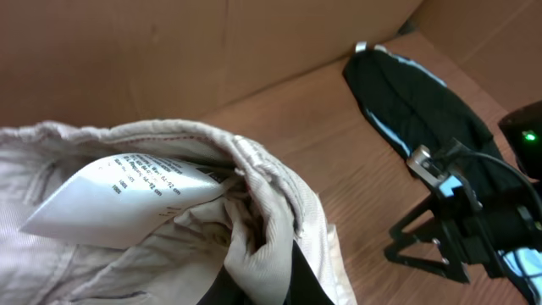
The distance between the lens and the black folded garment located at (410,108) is 24.4 in.
